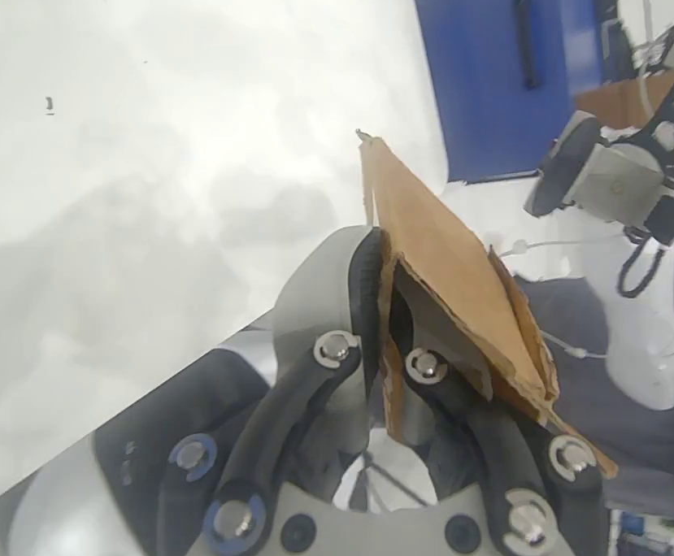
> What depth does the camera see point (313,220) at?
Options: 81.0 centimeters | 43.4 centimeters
43.4 centimeters
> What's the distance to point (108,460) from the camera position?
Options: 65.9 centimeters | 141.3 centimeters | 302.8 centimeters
65.9 centimeters
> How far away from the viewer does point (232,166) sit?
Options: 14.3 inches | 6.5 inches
14.3 inches
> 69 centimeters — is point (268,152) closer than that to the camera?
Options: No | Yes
Yes
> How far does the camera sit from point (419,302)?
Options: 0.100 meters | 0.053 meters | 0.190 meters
0.100 meters
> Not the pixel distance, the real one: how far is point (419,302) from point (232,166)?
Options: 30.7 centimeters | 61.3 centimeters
30.7 centimeters
